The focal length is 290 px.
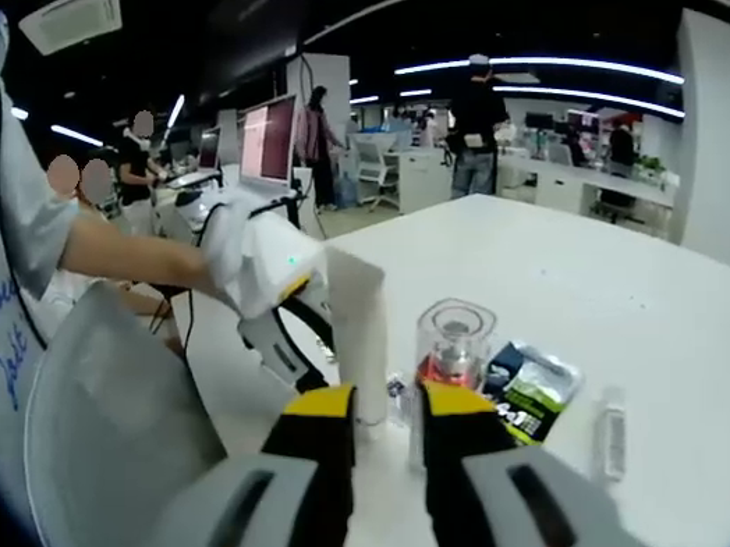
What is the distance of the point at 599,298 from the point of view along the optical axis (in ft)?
1.319

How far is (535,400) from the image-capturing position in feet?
0.840

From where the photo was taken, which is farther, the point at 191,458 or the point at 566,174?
the point at 566,174

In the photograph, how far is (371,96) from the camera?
4.668 m

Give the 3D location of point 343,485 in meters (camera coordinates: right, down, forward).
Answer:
(-0.007, 0.054, 0.060)

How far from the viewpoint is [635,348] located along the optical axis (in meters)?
0.277

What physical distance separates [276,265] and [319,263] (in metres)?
0.032

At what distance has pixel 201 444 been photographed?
0.235 m

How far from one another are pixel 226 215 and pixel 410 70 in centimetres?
536.0

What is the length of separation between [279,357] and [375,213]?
10.838 ft

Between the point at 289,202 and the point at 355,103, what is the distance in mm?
5038

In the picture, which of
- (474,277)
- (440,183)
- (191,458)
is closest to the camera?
(191,458)

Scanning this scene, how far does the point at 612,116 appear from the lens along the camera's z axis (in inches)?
113.00

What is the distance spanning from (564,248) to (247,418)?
73.8 cm

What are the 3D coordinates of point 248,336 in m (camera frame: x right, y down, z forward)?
(-0.091, 0.050, 0.213)

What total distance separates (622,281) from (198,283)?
710 millimetres

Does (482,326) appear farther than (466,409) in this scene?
Yes

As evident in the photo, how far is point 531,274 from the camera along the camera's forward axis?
0.507 m

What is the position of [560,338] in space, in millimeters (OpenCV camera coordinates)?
(272, 98, 338)

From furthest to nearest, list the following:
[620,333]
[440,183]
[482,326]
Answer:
[440,183], [620,333], [482,326]

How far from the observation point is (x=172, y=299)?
1.645 feet

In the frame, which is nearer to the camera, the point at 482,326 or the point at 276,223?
the point at 482,326

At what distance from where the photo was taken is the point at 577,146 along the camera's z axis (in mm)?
2863
